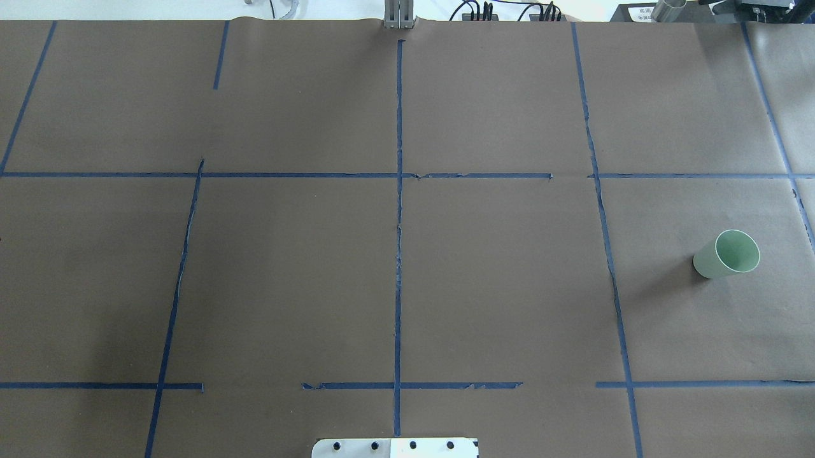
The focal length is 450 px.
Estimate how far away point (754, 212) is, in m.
0.874
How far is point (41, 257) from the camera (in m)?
0.827
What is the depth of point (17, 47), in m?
0.996
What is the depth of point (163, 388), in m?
0.750
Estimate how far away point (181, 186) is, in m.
0.888
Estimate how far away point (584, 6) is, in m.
1.176
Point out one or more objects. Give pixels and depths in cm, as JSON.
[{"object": "steel tumbler cup", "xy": [663, 12], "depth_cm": 107.7}, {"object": "aluminium frame post", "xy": [398, 14], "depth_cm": 99.2}, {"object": "green plastic cup", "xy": [732, 252], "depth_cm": 80.5}]
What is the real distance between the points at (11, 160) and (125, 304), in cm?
40.9
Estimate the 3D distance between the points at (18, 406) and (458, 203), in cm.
83.1
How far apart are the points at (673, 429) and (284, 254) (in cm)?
73.6
